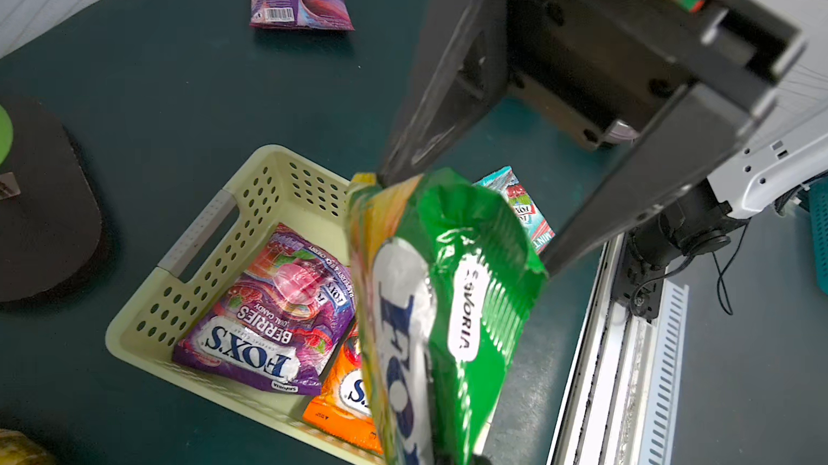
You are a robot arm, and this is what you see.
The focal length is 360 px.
At what distance from the camera does the purple bag @ <267, 334> appear? A rough figure will do.
Answer: 0.33 metres
gripper aperture needed for the purple bag @ <267, 334>? A rough figure will do.
Answer: 0.11 metres
